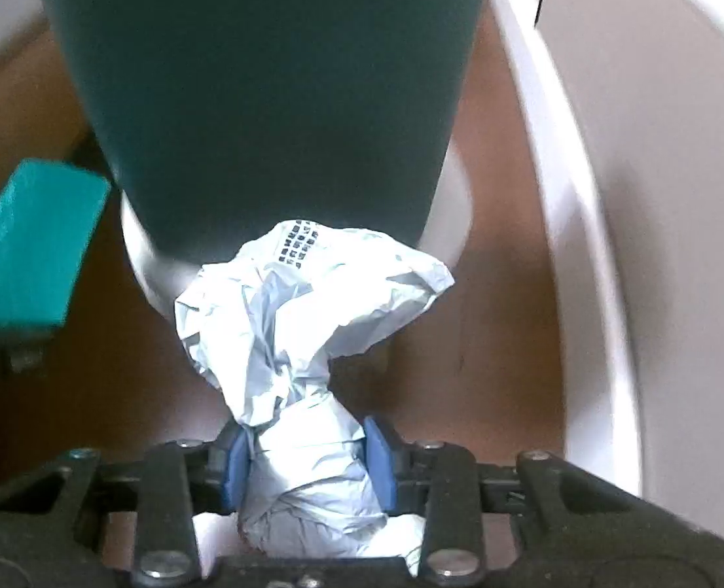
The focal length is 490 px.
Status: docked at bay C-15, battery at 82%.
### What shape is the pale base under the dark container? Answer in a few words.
Round, like a disc

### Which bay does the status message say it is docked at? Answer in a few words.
Bay C-15

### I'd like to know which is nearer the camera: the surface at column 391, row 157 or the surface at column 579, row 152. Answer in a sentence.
That would be the surface at column 391, row 157.

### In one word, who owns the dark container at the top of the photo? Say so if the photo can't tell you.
Unknown

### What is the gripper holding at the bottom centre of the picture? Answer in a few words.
A crumpled white wrapper

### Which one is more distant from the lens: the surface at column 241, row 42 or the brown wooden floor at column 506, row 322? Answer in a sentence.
The brown wooden floor at column 506, row 322 is further away.

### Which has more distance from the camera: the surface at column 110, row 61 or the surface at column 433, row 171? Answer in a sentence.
The surface at column 433, row 171 is the more distant one.

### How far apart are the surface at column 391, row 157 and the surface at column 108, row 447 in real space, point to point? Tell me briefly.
approx 36.1 cm

